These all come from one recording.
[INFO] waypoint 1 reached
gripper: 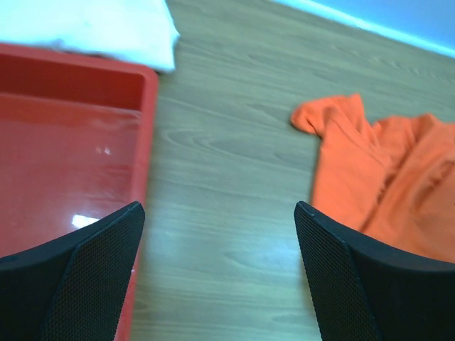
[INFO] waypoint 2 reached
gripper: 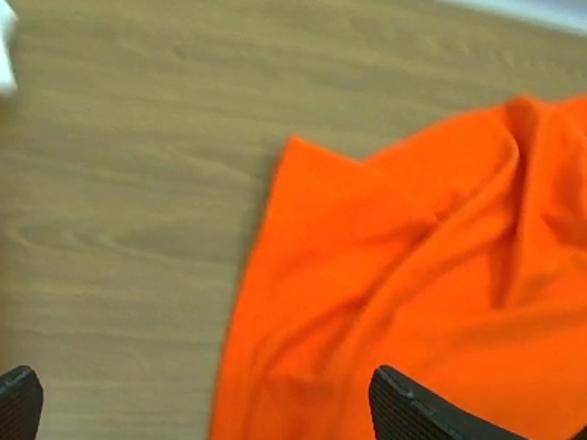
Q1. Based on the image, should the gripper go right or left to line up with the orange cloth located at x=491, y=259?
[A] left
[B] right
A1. B

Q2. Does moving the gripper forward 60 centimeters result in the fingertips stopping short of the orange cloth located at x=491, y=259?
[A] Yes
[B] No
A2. B

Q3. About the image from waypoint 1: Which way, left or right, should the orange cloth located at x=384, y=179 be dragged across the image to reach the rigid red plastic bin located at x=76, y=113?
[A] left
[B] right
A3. A

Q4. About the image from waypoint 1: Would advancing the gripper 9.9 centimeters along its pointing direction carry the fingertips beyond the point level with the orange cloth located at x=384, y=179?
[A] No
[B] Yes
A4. A

